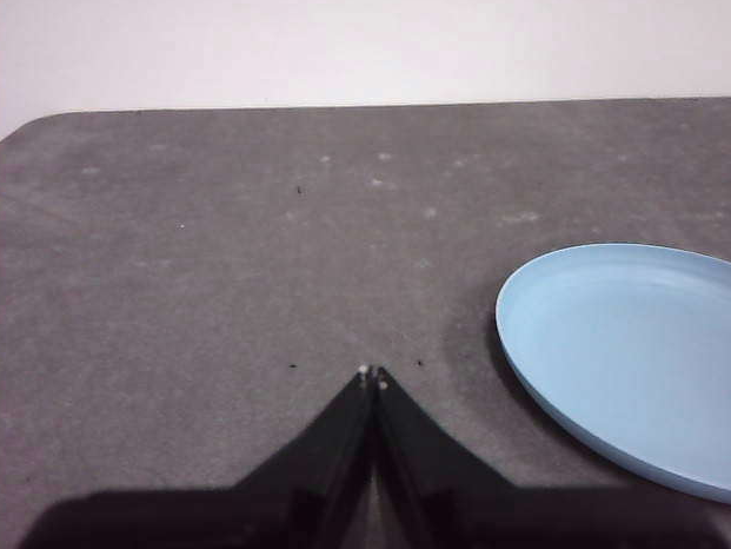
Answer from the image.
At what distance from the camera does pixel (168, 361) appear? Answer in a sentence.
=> I'd estimate 308 mm.
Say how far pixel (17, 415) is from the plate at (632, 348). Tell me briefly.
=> Around 338 mm, point to point.
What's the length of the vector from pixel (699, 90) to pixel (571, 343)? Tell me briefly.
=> About 684 mm apart.
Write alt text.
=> A dark gripper over a grey-brown surface with an empty light blue plate at the right.
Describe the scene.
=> A plain light blue plate sits on a mottled grey-brown surface, partly cut off by the right edge of the photo. The tips of a dark gripper meet at the bottom center. A plain pale wall is behind the surface.
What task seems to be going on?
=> Unclear; the gripper holds nothing visible
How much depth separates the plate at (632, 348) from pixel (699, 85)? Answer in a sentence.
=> It's 476 mm deeper.
